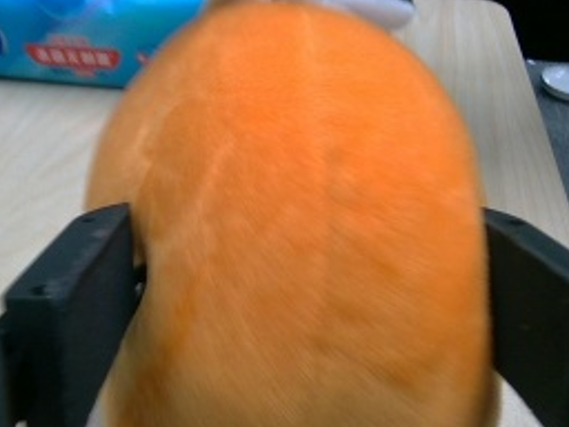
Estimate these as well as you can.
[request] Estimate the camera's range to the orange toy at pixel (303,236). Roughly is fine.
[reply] That's 69 mm.
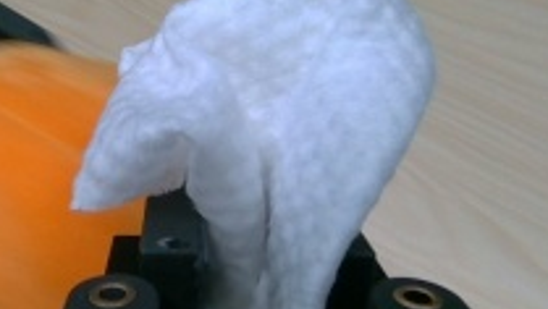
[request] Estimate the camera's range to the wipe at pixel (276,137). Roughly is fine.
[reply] That's 83 mm.
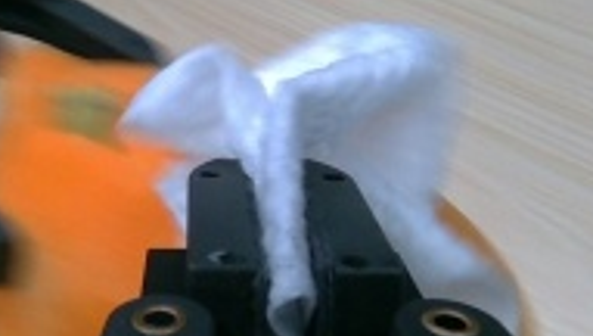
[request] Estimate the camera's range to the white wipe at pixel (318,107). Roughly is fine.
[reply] That's 98 mm.
